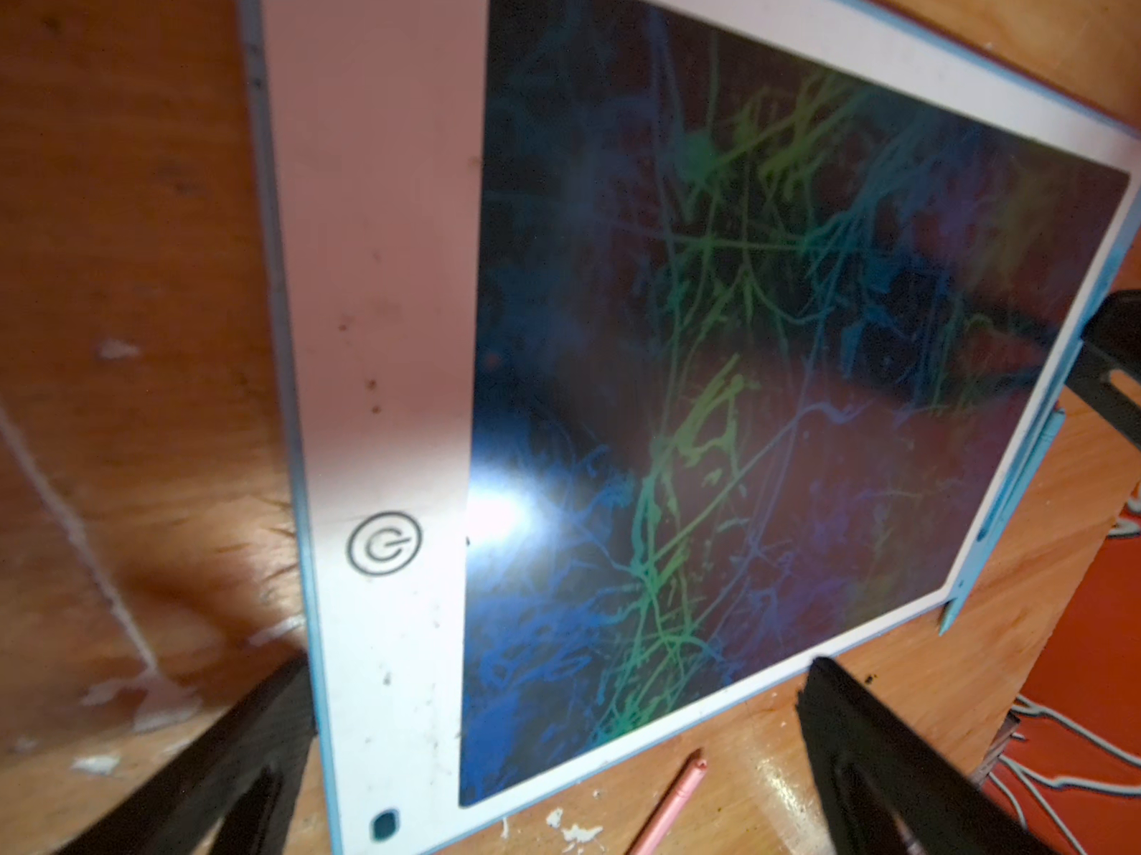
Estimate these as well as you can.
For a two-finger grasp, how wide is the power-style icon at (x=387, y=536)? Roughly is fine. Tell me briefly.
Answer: About 13 mm across.
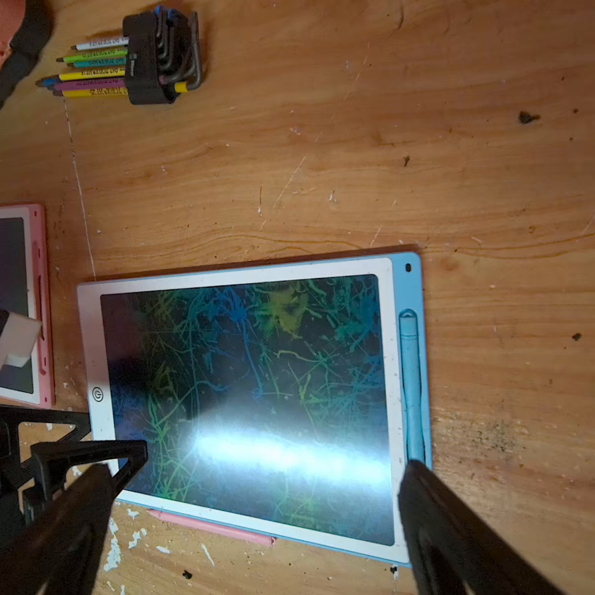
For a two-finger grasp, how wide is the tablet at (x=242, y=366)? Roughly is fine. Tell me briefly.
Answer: About 189 mm across.
